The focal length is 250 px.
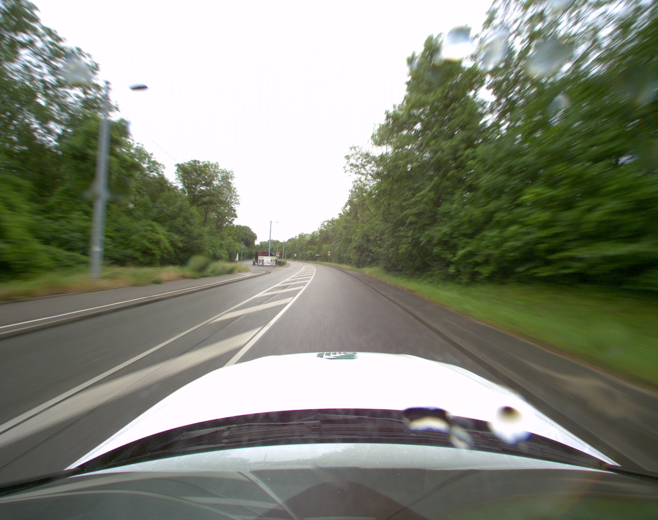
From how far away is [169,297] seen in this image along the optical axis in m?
10.0

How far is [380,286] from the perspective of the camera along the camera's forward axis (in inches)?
523

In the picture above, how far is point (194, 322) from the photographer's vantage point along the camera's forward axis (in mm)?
6080

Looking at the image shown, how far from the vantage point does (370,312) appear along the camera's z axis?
720 cm

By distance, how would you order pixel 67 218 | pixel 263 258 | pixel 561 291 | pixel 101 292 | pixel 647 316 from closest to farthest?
pixel 647 316 → pixel 561 291 → pixel 101 292 → pixel 67 218 → pixel 263 258

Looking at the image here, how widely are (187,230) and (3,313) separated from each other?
1820 cm

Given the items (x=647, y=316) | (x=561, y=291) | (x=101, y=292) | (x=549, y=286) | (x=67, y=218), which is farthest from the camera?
(x=67, y=218)

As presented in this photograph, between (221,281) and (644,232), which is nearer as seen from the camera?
(644,232)

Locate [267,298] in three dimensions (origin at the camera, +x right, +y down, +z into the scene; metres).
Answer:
(-2.67, 1.60, 10.01)

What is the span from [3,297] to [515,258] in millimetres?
16541

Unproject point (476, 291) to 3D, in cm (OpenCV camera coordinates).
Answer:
(591, 134, 1016)

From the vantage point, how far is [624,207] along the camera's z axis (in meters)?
5.63

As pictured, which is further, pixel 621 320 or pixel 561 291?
pixel 561 291

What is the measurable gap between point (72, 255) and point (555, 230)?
20640mm

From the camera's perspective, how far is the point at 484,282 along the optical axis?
36.6 ft

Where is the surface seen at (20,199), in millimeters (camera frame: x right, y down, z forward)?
(-14948, -2773, 11762)

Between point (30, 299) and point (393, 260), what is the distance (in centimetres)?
1850

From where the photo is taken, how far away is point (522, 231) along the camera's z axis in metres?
8.28

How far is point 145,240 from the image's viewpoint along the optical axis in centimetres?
1831

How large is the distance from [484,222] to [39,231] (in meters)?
22.7

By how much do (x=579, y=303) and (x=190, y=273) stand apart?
1933 centimetres

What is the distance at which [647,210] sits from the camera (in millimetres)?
5207
